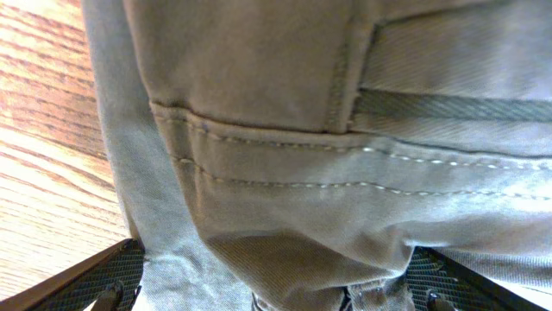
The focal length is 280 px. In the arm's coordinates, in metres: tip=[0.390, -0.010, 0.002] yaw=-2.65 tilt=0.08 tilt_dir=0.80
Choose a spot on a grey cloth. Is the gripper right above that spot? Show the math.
Grey cloth: pixel (324, 186)
Spot straight below the gripper: (274, 252)
Gap right in the image: about 0.015 m
Gap up in the image: about 0.027 m
Image right, in the arm's axes = (cos(yaw), sin(yaw)) = (cos(-2.65), sin(-2.65)) = (-0.882, -0.472)
Image up, in the arm's axes = (-sin(yaw), cos(yaw)) = (0.472, -0.882)
Move = gap right * image right + gap up * image up = 0.015 * (-0.882, -0.472) + 0.027 * (0.472, -0.882) = (0.000, -0.031) m
New position = tip + move = (0.390, -0.010) + (0.000, -0.031) = (0.390, -0.041) m
Distance to move = sqrt(0.000^2 + (-0.031)^2) = 0.031 m
Lined up (within 0.02 m)? 0.031 >= 0.02, so no
